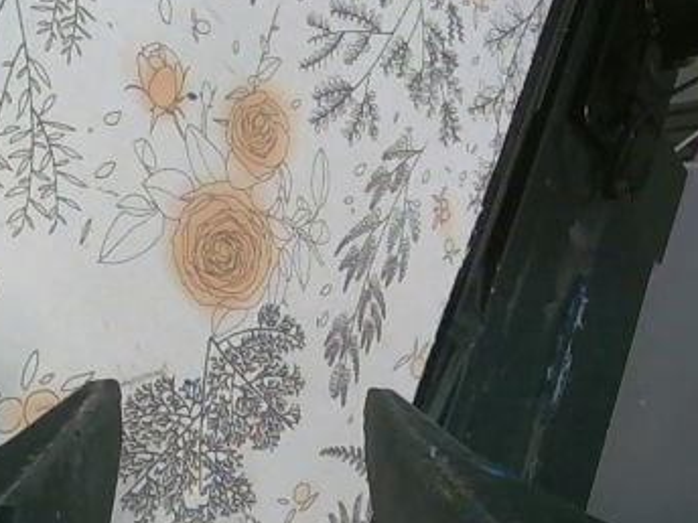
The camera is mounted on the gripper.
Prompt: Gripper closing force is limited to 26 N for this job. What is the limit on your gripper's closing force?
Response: My gripper's closing force is limited to 26 N.

Prompt: Of the spot at 384,63 and the floral tablecloth seen at 21,118, is the latter farther from the camera?
Response: no

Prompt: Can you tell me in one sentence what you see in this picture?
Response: I see a white surface printed with orange roses and dark leafy sprigs, with two dark gripper fingers at the bottom and a long, scuffed black piece running along the right side.

Prompt: Let me know whether the spot at 153,104 is farther from the camera than 140 millimetres.
Response: yes

Prompt: Between the spot at 676,371 and the black base rail seen at 569,280, which is at greater depth?
Response: I think the spot at 676,371.

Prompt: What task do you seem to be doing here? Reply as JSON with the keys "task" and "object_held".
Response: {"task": "unclear; the open gripper is over a floral-print surface", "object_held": null}

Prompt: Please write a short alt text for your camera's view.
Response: Dark gripper fingers over a white floral-print surface beside a scuffed black rail-like part.

